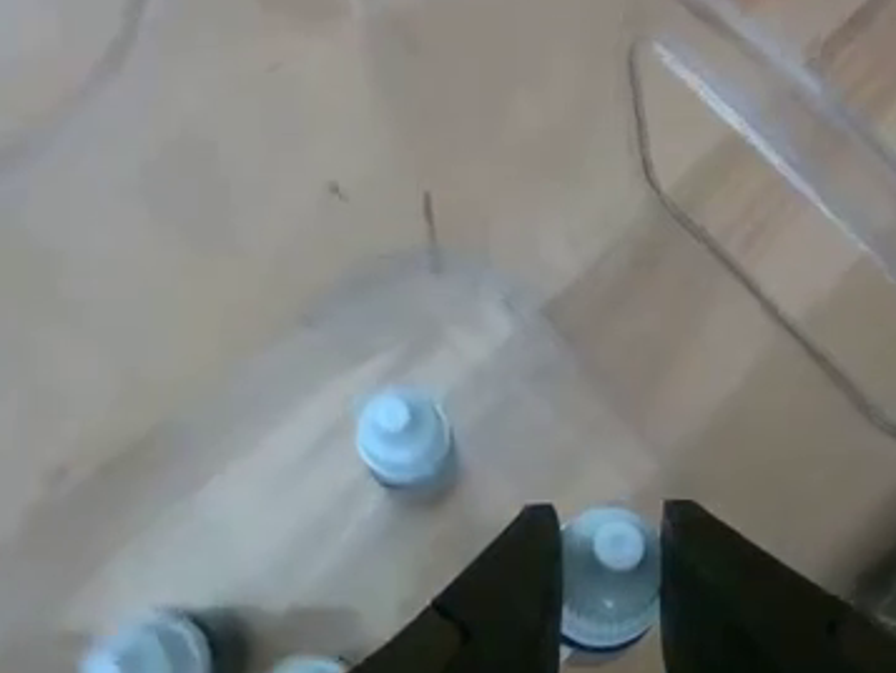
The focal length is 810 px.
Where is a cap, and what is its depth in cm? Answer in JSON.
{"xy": [402, 428], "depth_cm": 14.9}
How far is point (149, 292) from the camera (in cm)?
19.4
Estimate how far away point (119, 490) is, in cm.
18.4
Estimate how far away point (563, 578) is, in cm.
10.5
